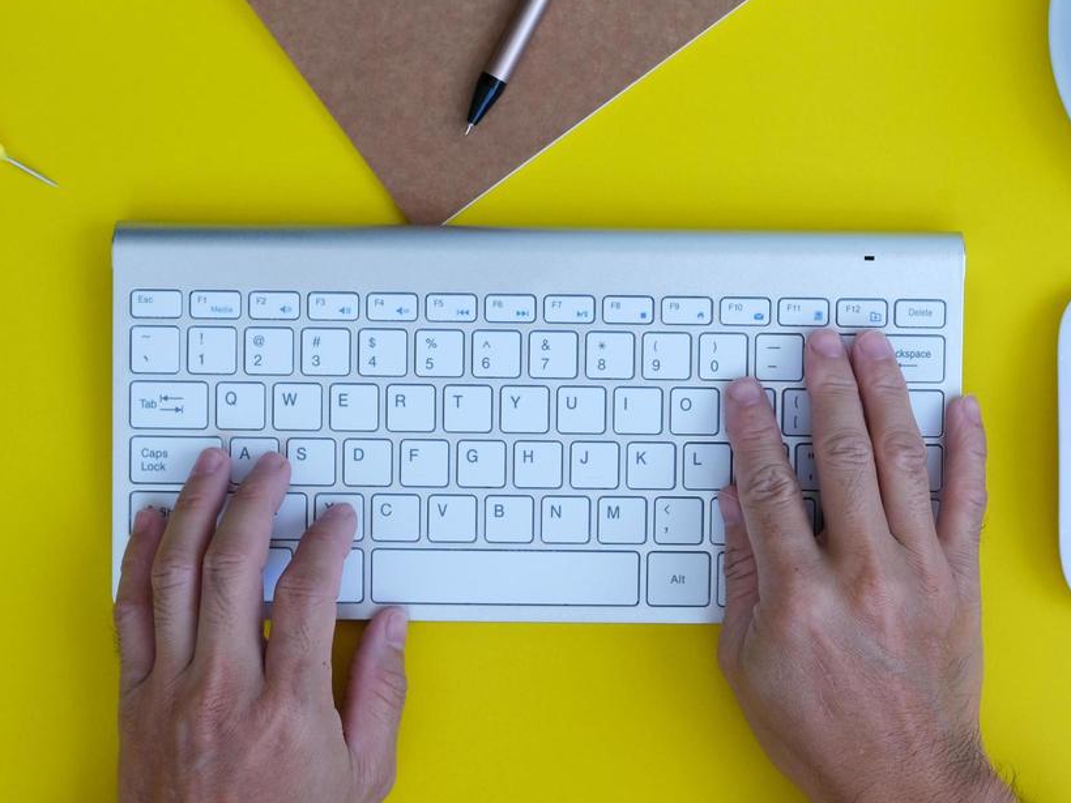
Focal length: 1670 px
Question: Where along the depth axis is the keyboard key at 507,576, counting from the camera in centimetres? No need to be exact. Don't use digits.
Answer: fifty-seven centimetres

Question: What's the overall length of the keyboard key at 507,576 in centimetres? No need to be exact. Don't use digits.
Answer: nine centimetres

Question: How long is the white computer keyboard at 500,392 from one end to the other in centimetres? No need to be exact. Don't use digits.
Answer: twenty-nine centimetres

